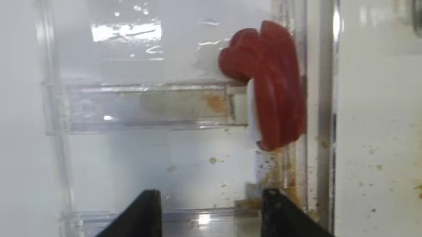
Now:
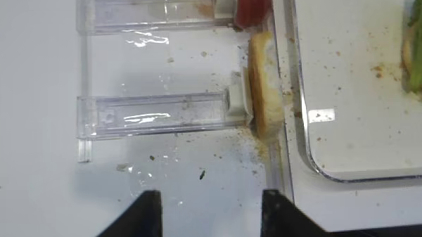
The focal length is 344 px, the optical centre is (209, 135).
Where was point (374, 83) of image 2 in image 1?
[415, 205]
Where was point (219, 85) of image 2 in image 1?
[230, 199]
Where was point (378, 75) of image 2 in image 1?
[421, 195]
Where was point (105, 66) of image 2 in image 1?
[91, 176]
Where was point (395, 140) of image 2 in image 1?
out of view
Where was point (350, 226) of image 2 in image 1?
out of view
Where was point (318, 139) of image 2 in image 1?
out of view
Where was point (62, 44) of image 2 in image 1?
[34, 148]
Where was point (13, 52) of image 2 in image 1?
out of view
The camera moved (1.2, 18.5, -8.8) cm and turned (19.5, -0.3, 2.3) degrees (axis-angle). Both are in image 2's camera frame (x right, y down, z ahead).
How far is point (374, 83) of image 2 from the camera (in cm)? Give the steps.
Match in image 1: (415, 205)
Lens distortion: small
Without the rotation = (415, 205) rotated by (-19.5, 0.3, -2.3) degrees = (452, 332)
Disparity in y = 332 − 83 = 249 px
Pixels from centre = 332 − 135 = 197 px
Depth = (focal length × move down − pixels from centre × move ahead) / disparity = (344 × 18.5 − 197 × (-8.8)) / 249 = (6364 − (-1733.6)) / 249 = 8097.6 / 249 = 32.5 cm
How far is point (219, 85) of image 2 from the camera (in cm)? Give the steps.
Match in image 1: (230, 199)
Lens distortion: small
Without the rotation = (230, 199) rotated by (-19.5, 0.3, -2.3) degrees = (240, 333)
Disparity in y = 333 − 85 = 248 px
Pixels from centre = 333 − 135 = 198 px
Depth = (focal length × move down − pixels from centre × move ahead) / disparity = (344 × 18.5 − 198 × (-8.8)) / 248 = (6364 − (-1742.4)) / 248 = 8106.4 / 248 = 32.7 cm
